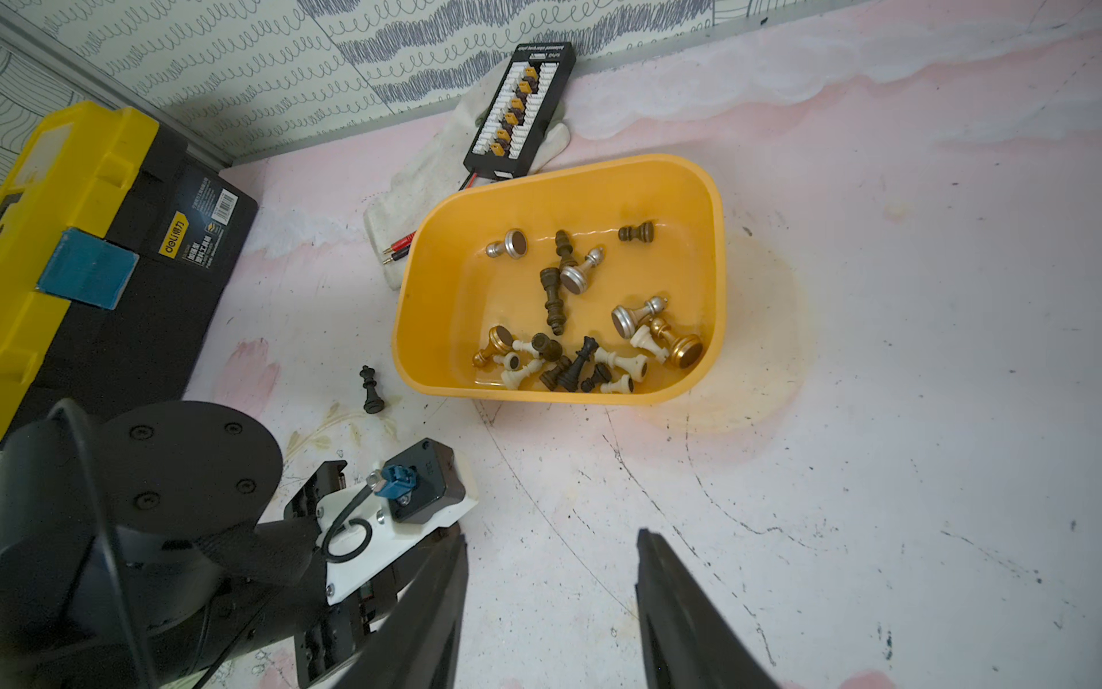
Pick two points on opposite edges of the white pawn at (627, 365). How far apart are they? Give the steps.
Actual size ~ 4.1 cm
Edge pixels: (595, 361), (647, 369)
Size in the image = sqrt((647 - 595)**2 + (369 - 361)**2) = 53 px
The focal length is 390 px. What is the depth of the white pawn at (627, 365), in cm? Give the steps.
Depth = focal length * actual size / size in the image = 390 * 4.1 / 53 = 30.2 cm
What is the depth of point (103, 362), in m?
0.42
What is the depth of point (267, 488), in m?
0.16
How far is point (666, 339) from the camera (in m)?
0.28
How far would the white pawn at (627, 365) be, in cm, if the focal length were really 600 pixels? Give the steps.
Depth = focal length * actual size / size in the image = 600 * 4.1 / 53 = 46.4 cm
